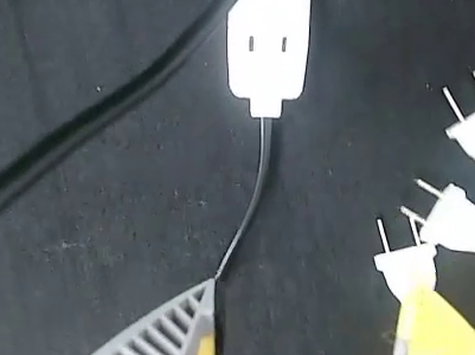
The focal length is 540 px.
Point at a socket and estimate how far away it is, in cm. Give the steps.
Pixel: (268, 33)
Endpoints: (227, 27), (309, 31)
Size in the image = sqrt((309 - 227)**2 + (31 - 27)**2) = 82 px
True size ~ 2.9 cm
Depth = focal length * true size / size in the image = 540 * 2.9 / 82 = 19.1 cm
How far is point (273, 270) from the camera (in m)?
0.225
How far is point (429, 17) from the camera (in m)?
0.201
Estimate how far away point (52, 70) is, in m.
0.211
